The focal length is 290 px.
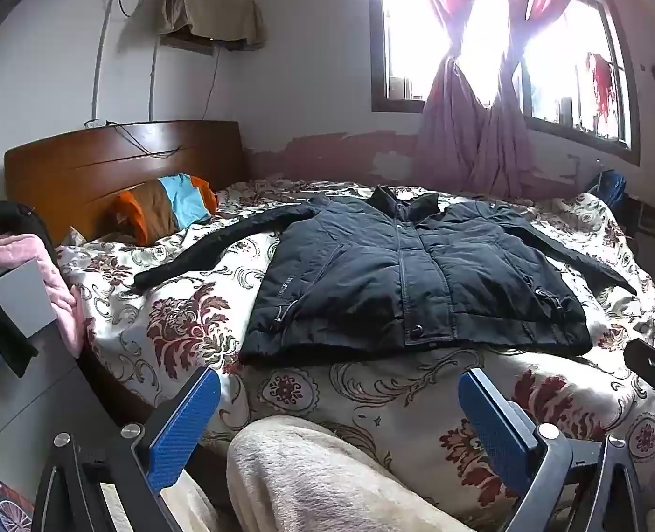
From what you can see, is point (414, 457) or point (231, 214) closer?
point (414, 457)

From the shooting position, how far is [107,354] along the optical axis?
0.383 metres

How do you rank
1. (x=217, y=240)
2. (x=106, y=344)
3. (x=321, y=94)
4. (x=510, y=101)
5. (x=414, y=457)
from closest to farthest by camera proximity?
(x=414, y=457), (x=106, y=344), (x=217, y=240), (x=510, y=101), (x=321, y=94)

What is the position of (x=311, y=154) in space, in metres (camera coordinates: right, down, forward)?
(-0.097, -0.671, 1.647)

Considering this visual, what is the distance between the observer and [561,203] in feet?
3.530

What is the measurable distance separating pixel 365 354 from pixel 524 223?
1.972 ft

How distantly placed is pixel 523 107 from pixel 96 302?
188.8 centimetres

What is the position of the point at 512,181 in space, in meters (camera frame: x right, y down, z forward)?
(0.946, -0.460, 1.238)

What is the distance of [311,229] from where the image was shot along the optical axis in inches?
22.43

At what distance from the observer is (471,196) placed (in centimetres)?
134.5

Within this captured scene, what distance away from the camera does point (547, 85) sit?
1.013 metres

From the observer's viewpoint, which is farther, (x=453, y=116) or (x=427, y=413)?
(x=453, y=116)

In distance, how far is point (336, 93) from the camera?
57.56 inches

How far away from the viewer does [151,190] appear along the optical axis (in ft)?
3.106

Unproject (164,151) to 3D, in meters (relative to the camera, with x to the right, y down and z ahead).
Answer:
(-0.730, -0.526, 1.082)

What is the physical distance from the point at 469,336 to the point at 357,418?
0.498ft

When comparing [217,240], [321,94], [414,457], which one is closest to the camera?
[414,457]

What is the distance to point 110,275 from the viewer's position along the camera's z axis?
0.546 metres

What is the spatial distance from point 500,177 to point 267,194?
4.063ft

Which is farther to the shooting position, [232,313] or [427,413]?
[232,313]

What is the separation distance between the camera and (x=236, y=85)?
59.18 inches

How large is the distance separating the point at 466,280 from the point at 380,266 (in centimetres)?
12.5

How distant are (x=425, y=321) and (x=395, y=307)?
0.039 meters
